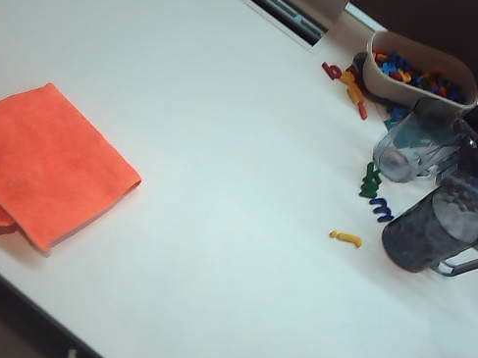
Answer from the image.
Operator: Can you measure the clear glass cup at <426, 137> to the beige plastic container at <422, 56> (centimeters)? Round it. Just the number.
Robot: 22
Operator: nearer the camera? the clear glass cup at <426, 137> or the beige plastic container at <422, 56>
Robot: clear glass cup
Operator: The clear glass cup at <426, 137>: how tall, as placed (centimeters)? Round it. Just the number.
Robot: 9
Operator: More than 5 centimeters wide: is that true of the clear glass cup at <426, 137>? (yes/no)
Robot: Yes.
